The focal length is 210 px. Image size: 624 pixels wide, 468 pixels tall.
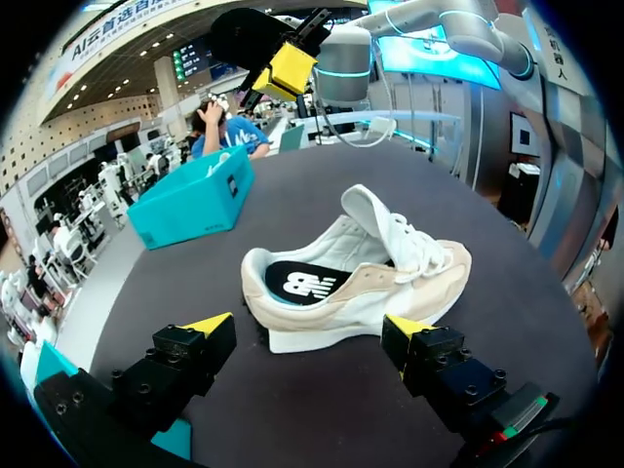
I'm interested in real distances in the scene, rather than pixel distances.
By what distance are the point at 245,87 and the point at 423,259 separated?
252 millimetres

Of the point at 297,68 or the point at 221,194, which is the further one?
the point at 221,194

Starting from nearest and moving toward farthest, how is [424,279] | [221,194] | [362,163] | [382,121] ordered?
[424,279]
[221,194]
[362,163]
[382,121]

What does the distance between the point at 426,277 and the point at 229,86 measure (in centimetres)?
751.0

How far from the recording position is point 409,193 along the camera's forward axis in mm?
455

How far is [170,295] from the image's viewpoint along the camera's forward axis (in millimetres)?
322

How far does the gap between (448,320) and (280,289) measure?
0.696 ft

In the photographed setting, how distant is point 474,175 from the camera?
144.1 centimetres

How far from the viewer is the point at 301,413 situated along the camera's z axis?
158 millimetres

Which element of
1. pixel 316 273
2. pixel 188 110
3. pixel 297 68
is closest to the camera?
pixel 297 68

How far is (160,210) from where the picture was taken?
0.41 meters

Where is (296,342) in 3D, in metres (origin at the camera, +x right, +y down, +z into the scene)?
(-0.014, 0.115, 0.209)

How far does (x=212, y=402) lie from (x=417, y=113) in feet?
8.76

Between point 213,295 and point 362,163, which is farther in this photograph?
point 362,163

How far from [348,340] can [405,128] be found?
15.107ft

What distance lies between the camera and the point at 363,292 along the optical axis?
16.6cm

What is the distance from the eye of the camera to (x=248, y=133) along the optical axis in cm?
125.1

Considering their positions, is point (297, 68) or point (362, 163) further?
point (362, 163)

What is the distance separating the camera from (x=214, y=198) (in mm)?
413

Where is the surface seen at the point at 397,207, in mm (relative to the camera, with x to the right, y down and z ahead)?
(190, -69, 417)

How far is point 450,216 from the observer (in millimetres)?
359

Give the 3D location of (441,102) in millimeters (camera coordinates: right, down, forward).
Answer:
(2250, -2332, 2420)

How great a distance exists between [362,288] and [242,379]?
181 millimetres
